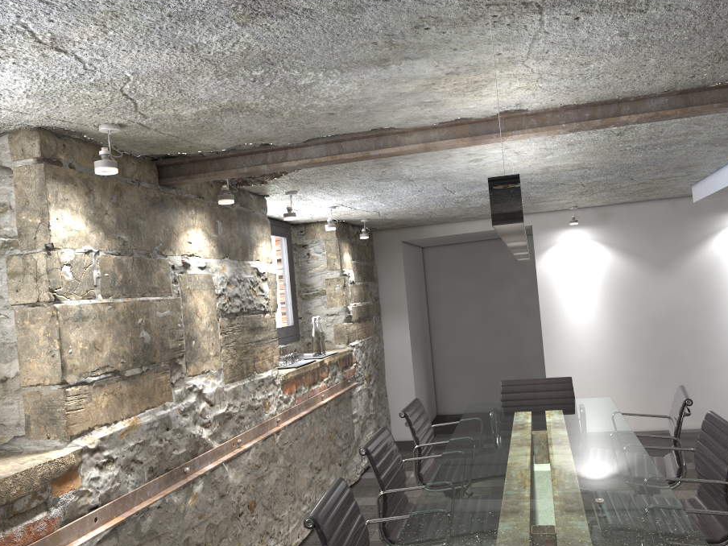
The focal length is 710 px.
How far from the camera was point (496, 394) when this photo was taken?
833cm

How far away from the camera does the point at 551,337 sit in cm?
687

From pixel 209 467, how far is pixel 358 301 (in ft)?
10.9

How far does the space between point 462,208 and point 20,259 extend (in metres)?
4.17

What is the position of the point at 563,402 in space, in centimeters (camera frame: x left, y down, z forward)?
(-127, 82, 453)

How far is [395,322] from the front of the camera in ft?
23.7

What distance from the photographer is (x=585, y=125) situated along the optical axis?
272 cm

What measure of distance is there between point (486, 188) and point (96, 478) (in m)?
3.23

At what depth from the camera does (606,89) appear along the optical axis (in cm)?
256

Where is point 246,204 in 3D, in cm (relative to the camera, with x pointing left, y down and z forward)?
(66, -39, 406)

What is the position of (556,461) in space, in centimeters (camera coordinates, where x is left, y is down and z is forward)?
(-83, 81, 306)

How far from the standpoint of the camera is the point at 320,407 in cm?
497

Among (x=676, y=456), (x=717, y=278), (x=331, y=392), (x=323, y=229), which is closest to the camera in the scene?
(x=676, y=456)

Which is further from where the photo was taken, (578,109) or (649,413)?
(649,413)

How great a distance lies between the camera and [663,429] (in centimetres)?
662

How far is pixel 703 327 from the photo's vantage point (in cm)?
656

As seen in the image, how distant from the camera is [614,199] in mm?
6323

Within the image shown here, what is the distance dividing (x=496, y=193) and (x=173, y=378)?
194 centimetres

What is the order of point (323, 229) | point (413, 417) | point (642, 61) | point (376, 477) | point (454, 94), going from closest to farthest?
point (642, 61)
point (454, 94)
point (376, 477)
point (413, 417)
point (323, 229)

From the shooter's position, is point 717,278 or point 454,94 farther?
point 717,278

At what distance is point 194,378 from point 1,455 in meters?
0.99

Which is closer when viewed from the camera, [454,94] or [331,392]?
[454,94]

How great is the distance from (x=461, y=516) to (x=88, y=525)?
1.25 metres
